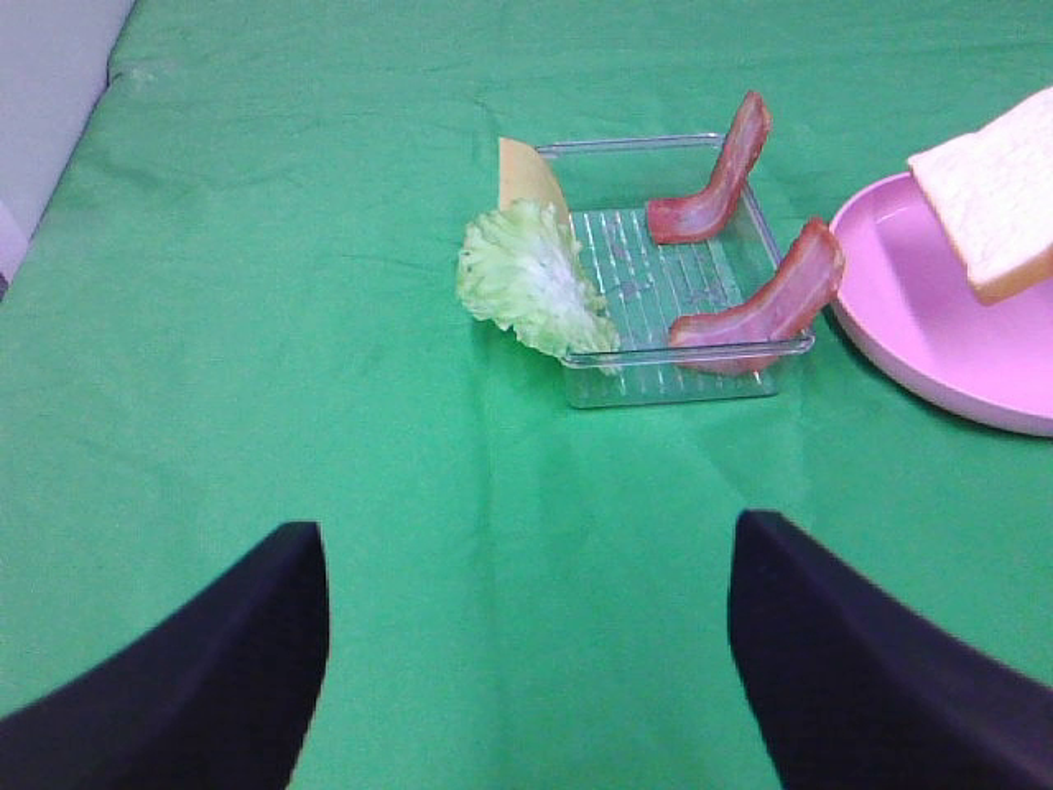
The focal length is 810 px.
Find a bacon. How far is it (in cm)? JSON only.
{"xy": [693, 218], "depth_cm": 54.6}
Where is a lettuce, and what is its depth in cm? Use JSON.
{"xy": [520, 275], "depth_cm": 43.8}
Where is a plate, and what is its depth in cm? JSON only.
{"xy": [978, 361], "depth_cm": 46.6}
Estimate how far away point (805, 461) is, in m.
0.427
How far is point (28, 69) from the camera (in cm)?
56.6
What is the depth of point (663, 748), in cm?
33.5
